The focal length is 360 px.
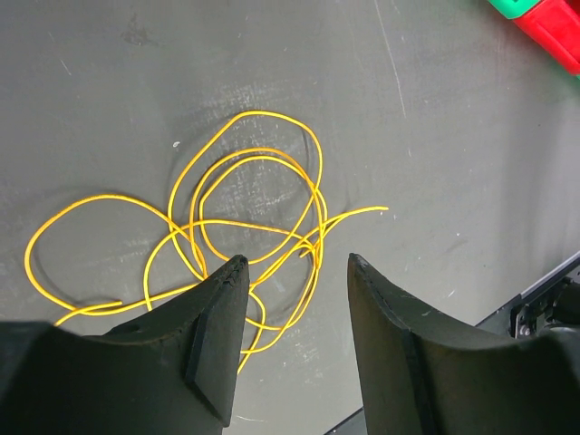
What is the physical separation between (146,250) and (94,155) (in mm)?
58

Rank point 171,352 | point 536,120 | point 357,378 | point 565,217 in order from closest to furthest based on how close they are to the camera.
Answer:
point 171,352, point 357,378, point 536,120, point 565,217

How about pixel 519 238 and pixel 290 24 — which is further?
pixel 519 238

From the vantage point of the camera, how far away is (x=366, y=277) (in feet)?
0.370

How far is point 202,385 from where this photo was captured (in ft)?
0.258

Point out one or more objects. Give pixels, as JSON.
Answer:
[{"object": "yellow cables", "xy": [258, 222]}]

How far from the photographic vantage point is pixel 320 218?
0.830 feet

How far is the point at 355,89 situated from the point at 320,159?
56 millimetres

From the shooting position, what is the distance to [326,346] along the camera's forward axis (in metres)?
0.296

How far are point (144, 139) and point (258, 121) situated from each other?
67mm

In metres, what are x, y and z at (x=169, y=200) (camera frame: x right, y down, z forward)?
(-0.071, -0.010, 0.200)

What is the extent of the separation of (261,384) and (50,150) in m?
0.211

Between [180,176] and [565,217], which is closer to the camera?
[180,176]

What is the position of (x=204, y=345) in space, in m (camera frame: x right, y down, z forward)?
(-0.021, 0.029, 0.080)

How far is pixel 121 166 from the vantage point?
0.184 metres

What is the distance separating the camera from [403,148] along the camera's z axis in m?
0.282

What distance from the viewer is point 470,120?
315 millimetres

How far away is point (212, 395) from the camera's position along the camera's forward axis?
0.088 m
